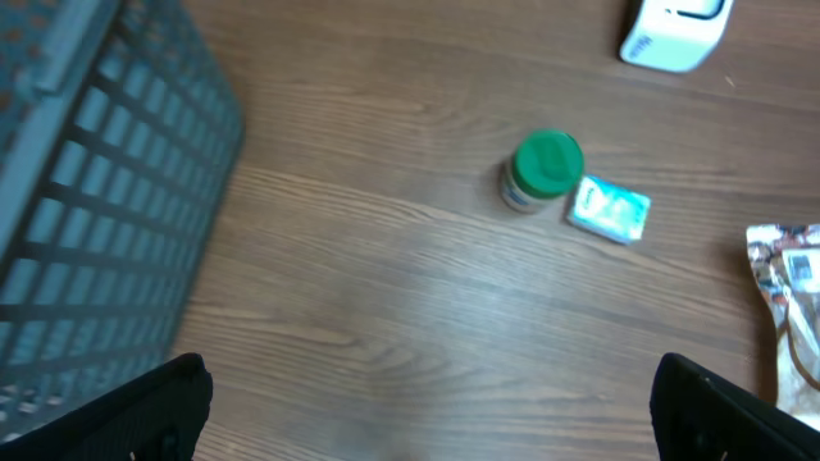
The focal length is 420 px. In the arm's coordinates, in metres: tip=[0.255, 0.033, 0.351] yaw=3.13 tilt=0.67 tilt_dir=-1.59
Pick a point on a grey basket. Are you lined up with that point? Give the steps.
Grey basket: at (121, 122)
Where the gripper would land if lowered straight down: (407, 333)
Gap right in the picture ≈ -0.194 m
Gap up in the picture ≈ 0.140 m
Picture right, in the arm's axes = (cos(yaw), sin(yaw)) = (cos(3.13), sin(3.13)) = (-1.000, 0.012)
Picture up, in the arm's axes = (-sin(yaw), cos(yaw)) = (-0.012, -1.000)
Move = gap right × picture right + gap up × picture up = -0.194 × (-1.000, 0.012) + 0.140 × (-0.012, -1.000) = (0.192, -0.142) m
Goal = tip + move = (0.255, 0.033) + (0.192, -0.142) = (0.447, -0.109) m
Length of the move = √(0.192² + (-0.142)²) = 0.239 m
Lined up (within 0.02 m)? 0.239 ≥ 0.02, so no
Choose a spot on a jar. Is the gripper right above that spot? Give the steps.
Jar: at (542, 173)
Where the gripper would land if lowered straight down: (407, 333)
Gap right in the picture ≈ 0.125 m
Gap up in the picture ≈ 0.151 m
Picture right, in the arm's axes = (cos(yaw), sin(yaw)) = (cos(3.13), sin(3.13)) = (-1.000, 0.012)
Picture up, in the arm's axes = (-sin(yaw), cos(yaw)) = (-0.012, -1.000)
Move = gap right × picture right + gap up × picture up = 0.125 × (-1.000, 0.012) + 0.151 × (-0.012, -1.000) = (-0.127, -0.149) m
Goal = tip + move = (0.255, 0.033) + (-0.127, -0.149) = (0.128, -0.116) m
Length of the move = √((-0.127)² + (-0.149)²) = 0.196 m
Lined up (within 0.02 m)? 0.196 ≥ 0.02, so no
